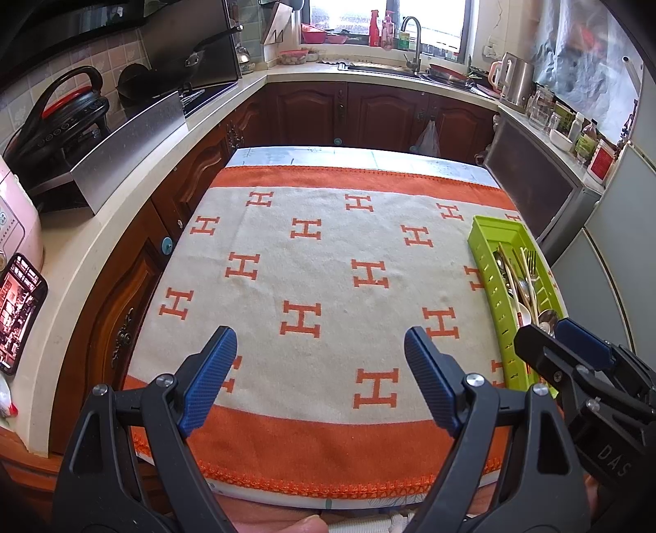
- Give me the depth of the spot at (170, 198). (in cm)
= 45.3
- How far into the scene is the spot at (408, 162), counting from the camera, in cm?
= 53.9
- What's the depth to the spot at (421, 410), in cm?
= 22.1
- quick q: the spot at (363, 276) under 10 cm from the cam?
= no
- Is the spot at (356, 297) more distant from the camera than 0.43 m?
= no
